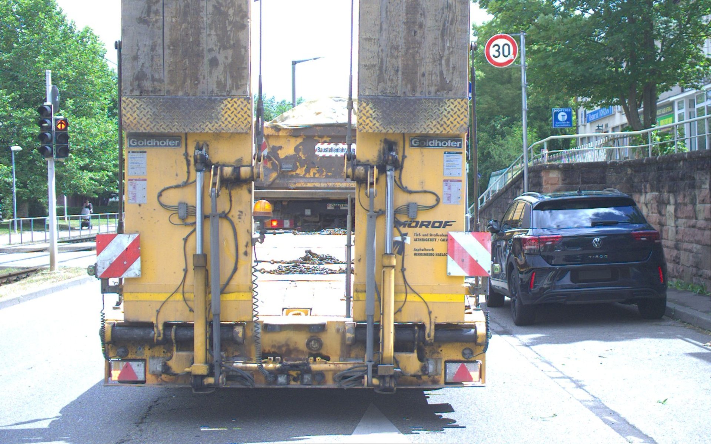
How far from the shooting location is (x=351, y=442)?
26.3ft

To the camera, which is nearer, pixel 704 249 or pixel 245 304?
pixel 245 304

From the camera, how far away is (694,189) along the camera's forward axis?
17.1m

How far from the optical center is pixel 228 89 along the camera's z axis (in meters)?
8.09

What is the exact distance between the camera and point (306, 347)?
8435 mm

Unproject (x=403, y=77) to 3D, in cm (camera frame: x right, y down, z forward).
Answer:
(32, -89, 812)

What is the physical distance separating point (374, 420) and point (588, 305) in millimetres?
6300

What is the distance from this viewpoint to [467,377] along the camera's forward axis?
27.9 ft

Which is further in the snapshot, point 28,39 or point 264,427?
point 28,39

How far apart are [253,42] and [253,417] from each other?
2.63 metres

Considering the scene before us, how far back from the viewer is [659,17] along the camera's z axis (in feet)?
78.0

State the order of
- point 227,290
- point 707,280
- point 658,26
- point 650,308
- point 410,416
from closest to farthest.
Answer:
point 227,290
point 410,416
point 650,308
point 707,280
point 658,26

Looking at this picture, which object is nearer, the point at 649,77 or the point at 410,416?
the point at 410,416

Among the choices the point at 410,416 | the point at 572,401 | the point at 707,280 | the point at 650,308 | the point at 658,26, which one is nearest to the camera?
the point at 410,416

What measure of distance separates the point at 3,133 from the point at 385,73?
58.7 m

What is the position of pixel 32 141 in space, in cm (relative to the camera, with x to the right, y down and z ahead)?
(-1611, -380, 6368)

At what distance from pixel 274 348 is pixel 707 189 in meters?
9.54

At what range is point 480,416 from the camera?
8782mm

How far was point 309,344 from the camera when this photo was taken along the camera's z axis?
8.54 m

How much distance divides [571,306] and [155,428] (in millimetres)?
7416

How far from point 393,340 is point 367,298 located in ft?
1.11

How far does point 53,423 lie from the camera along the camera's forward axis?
8.39m

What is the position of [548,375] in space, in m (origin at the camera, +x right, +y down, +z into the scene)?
(1.69, 1.36, 10.96)
